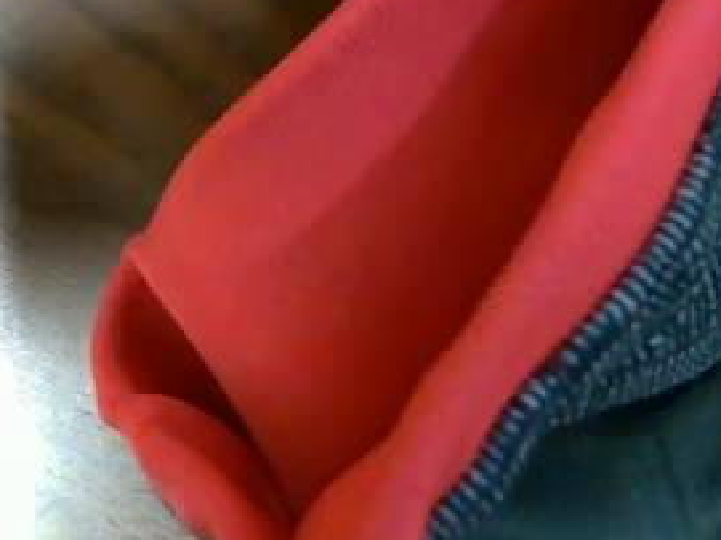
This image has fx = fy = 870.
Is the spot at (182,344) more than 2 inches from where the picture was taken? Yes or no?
yes

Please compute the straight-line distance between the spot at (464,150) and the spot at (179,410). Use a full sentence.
The distance of the spot at (464,150) from the spot at (179,410) is about 1.6 inches.

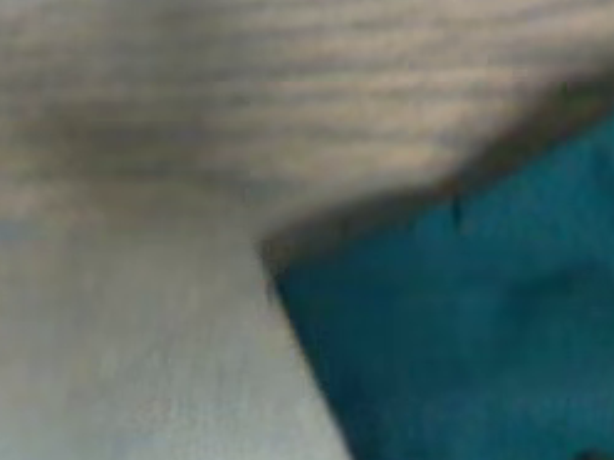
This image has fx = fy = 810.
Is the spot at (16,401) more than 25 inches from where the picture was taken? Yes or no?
no

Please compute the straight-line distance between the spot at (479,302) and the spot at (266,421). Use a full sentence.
The distance of the spot at (479,302) from the spot at (266,421) is about 3.4 inches.

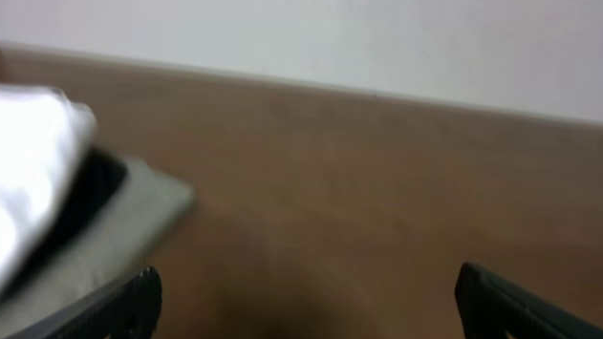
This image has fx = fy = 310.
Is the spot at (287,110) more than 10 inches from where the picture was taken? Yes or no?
yes

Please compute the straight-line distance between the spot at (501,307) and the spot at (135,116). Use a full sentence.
The distance of the spot at (501,307) from the spot at (135,116) is about 18.9 inches.

